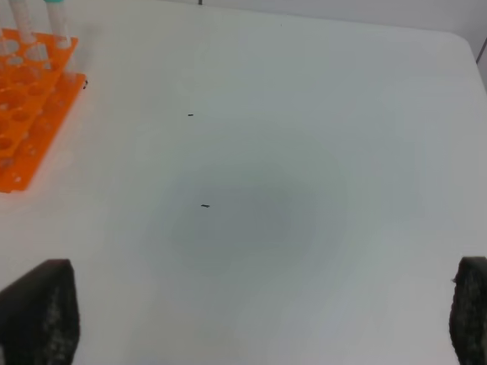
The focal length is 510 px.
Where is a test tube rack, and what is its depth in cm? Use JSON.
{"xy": [28, 95], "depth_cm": 47.4}
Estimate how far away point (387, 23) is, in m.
0.707
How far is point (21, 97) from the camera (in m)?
0.474
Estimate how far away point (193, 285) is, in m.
0.413
